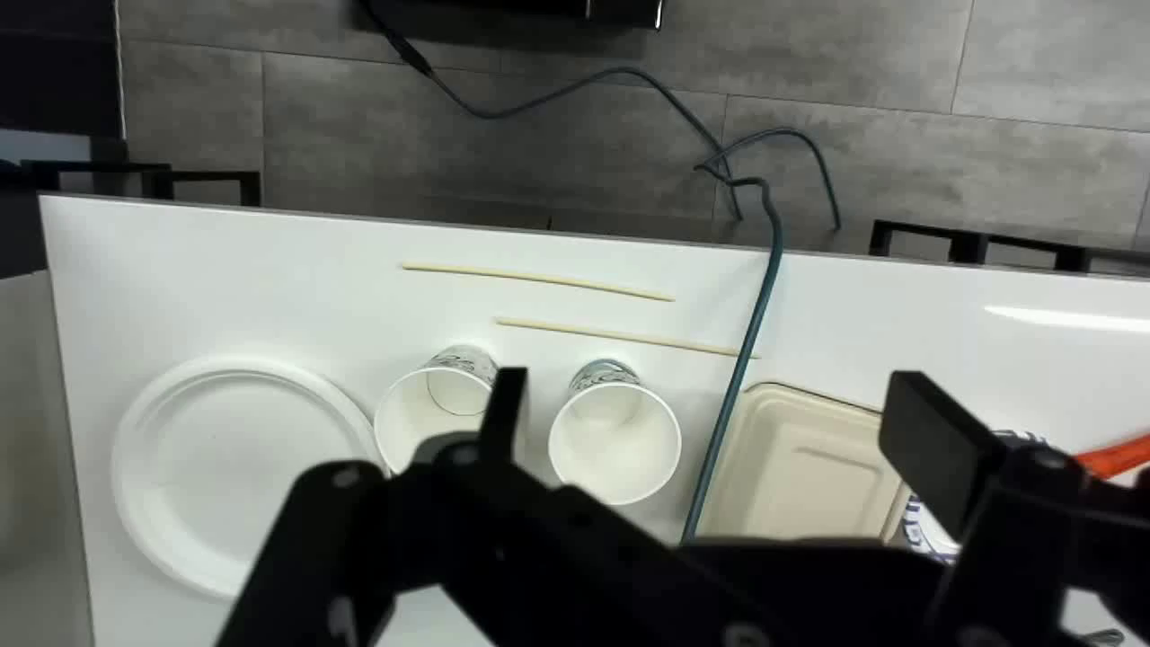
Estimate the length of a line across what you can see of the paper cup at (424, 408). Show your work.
Actual span ≈ 11.1 cm
Edge pixels: (375, 436), (497, 369)
Apparent span = sqrt((497 - 375)^2 + (436 - 369)^2) = 139 px
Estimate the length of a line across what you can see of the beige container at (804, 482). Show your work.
Actual span ≈ 14.5 cm
Edge pixels: (720, 454), (904, 507)
Apparent span = sqrt((904 - 720)^2 + (507 - 454)^2) = 191 px
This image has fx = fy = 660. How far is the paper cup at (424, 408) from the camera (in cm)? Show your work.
Distance from the camera = focal length * actual span / apparent span = 660 * 11.1 / 139 = 52.7 cm
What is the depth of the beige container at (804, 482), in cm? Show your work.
Distance from the camera = focal length * actual span / apparent span = 660 * 14.5 / 191 = 50.1 cm
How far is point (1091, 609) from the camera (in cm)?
62.0
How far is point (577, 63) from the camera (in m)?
1.288
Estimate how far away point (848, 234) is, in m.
1.351
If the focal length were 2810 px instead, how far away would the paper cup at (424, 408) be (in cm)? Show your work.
Distance from the camera = focal length * actual span / apparent span = 2810 * 11.1 / 139 = 224.4 cm
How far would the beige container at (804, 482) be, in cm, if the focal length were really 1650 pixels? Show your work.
Distance from the camera = focal length * actual span / apparent span = 1650 * 14.5 / 191 = 125.3 cm
